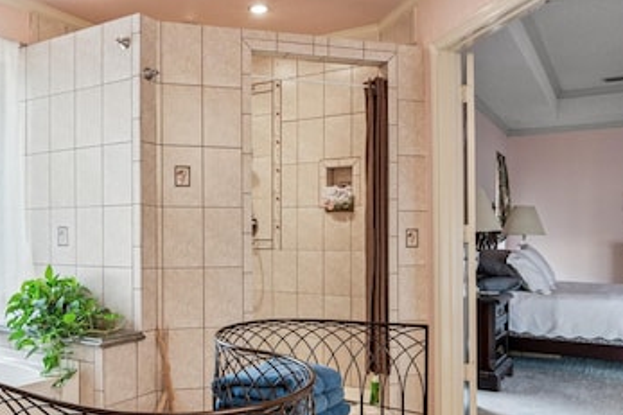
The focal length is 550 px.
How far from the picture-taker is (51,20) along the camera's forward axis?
3.28 metres

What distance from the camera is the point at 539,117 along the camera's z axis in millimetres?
6885

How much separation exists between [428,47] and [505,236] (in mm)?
3910

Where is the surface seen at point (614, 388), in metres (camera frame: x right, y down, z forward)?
(2.13, 1.30, 4.14)

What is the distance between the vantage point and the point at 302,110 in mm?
4008

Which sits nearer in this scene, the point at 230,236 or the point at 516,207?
the point at 230,236

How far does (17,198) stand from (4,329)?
0.74m

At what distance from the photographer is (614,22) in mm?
4161

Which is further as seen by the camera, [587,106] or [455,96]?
[587,106]

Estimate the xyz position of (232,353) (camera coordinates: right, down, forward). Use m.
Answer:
(-0.20, 0.37, 1.37)

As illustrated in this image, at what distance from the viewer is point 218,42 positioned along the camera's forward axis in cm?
287

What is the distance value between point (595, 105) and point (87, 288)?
6041 mm

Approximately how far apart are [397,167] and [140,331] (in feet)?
5.34

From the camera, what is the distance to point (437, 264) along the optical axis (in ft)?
10.1

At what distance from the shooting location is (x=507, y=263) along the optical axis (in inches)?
204

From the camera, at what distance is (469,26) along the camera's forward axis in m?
2.86

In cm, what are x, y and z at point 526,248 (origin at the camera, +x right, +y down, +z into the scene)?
(205, 41, 561)

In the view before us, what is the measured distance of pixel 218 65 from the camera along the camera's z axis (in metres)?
2.86

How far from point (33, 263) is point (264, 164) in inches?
69.8

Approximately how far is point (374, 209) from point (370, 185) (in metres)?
0.14

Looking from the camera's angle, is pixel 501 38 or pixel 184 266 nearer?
pixel 184 266

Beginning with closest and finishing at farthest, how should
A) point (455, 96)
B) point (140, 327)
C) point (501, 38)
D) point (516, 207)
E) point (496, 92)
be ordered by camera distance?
1. point (140, 327)
2. point (455, 96)
3. point (501, 38)
4. point (496, 92)
5. point (516, 207)

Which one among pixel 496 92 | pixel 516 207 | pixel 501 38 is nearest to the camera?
pixel 501 38
